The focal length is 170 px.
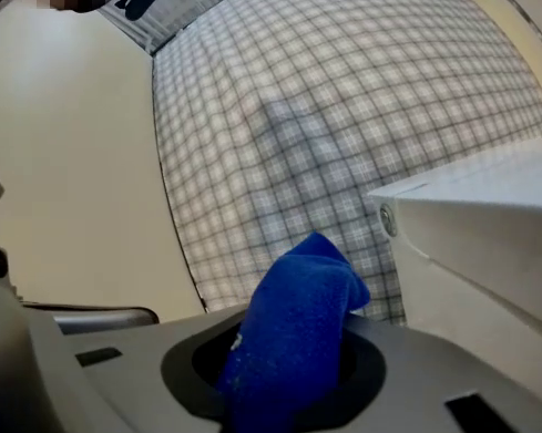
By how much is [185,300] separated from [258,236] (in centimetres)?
42.3

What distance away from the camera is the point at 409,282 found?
7.60 inches

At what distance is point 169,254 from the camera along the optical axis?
599 mm

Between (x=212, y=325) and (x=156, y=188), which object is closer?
(x=212, y=325)

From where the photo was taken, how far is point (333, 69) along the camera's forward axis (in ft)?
1.249

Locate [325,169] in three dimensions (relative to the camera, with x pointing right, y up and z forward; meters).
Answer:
(0.137, 0.119, 0.404)

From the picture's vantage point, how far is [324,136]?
0.404 metres

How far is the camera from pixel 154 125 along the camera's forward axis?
666 mm

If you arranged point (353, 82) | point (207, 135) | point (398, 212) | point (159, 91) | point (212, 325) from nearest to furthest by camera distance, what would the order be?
point (212, 325) → point (398, 212) → point (353, 82) → point (207, 135) → point (159, 91)

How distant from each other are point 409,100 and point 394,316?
607 millimetres

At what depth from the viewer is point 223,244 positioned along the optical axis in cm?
55.3

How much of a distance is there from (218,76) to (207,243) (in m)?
0.624

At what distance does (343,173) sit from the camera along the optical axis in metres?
0.390

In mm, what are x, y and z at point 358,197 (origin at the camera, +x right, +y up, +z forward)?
(215, 47, 380)

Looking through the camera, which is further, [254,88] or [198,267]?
[198,267]

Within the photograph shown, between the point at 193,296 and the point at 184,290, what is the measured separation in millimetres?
44

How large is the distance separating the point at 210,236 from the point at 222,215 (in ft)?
0.321

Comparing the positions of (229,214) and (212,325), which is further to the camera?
(229,214)

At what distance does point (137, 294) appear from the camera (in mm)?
471

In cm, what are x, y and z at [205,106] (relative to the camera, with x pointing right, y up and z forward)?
(-24.7, 40.7, 54.5)

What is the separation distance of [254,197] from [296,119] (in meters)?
0.252

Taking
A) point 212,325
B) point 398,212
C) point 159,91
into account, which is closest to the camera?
point 212,325

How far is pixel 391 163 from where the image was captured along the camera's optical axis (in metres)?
0.351
